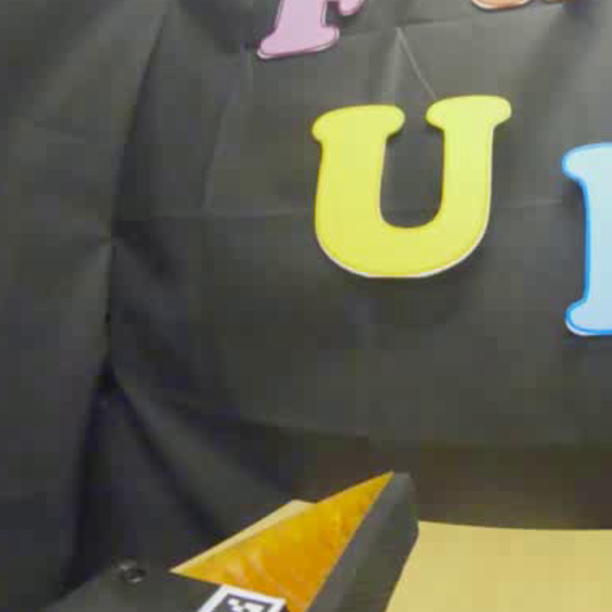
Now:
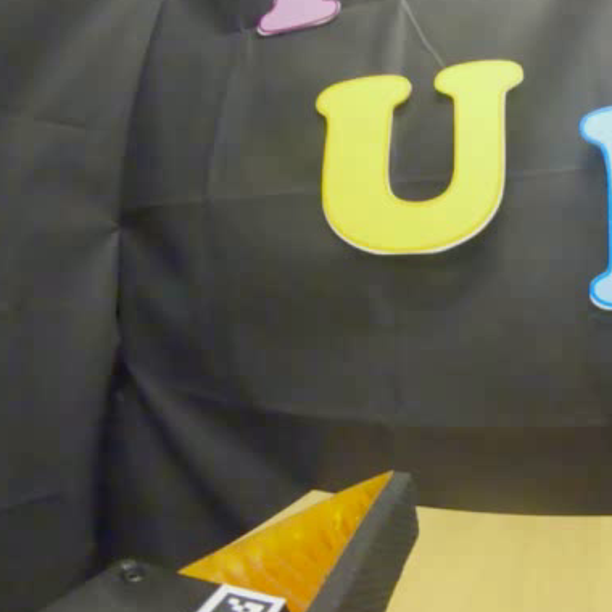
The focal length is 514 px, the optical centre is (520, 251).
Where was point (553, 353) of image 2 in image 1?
[529, 374]
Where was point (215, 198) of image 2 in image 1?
[209, 215]
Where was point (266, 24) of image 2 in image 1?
[266, 48]
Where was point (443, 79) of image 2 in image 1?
[435, 112]
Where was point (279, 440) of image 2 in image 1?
[262, 451]
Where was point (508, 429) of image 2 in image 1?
[484, 445]
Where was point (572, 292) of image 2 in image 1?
[549, 318]
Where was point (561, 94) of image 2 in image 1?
[545, 130]
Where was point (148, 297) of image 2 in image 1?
[138, 307]
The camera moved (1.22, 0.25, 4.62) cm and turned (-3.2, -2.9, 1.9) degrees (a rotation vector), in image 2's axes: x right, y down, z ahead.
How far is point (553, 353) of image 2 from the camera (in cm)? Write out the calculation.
In image 1: (529, 374)
Lens distortion: too large to triangulate
Depth ~ 74.1 cm
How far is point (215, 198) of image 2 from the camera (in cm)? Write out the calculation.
In image 1: (209, 215)
Lens distortion: too large to triangulate
Depth ~ 82.4 cm
